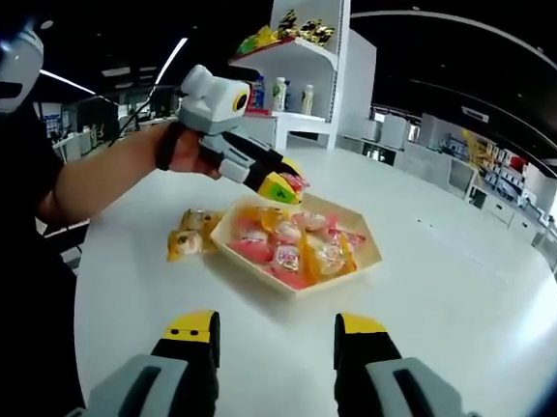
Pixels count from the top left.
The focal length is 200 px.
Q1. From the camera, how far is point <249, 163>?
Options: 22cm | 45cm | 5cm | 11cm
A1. 22cm

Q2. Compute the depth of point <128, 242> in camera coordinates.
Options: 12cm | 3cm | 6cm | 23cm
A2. 23cm

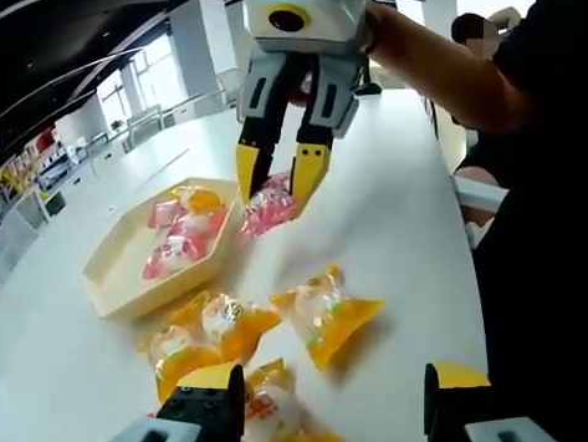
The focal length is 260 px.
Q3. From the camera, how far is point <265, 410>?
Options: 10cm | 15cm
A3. 10cm

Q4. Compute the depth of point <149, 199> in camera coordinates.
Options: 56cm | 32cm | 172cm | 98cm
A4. 32cm

